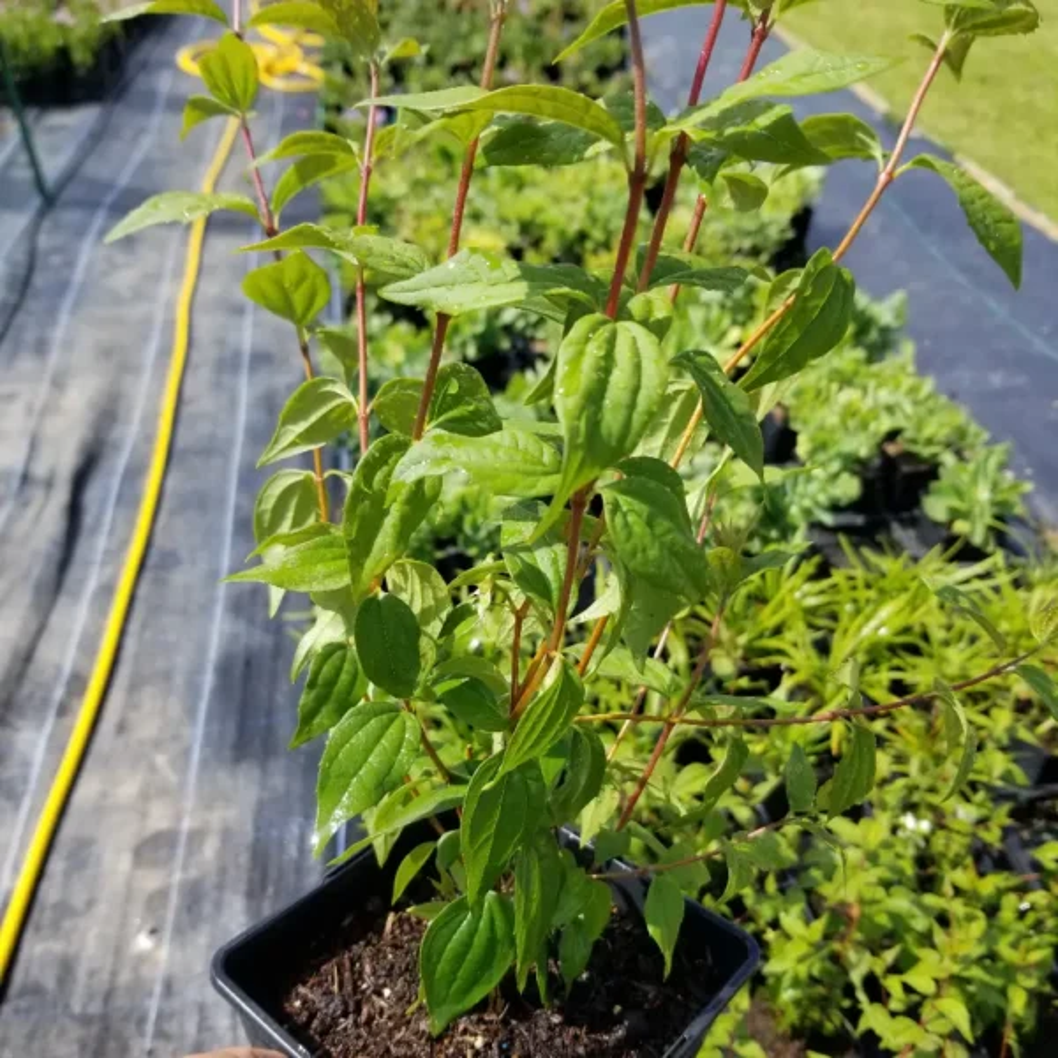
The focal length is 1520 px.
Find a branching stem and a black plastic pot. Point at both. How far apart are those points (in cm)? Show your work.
Branching stem: pixel (806, 720), depth ≈ 37.4 cm
Black plastic pot: pixel (360, 882), depth ≈ 46.9 cm
Difference in the image plane ≈ 13.5 cm
Depth difference = 46.9 − 37.4 = 9.5 cm
Total distance = √(difference in the image plane² + depth difference²) = √(13.5² + 9.5²) = 16.5 cm
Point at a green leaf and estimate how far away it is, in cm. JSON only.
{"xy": [489, 284], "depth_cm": 31.2}
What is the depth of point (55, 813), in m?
0.630
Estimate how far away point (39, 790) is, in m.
0.644
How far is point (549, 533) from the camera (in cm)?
35.6
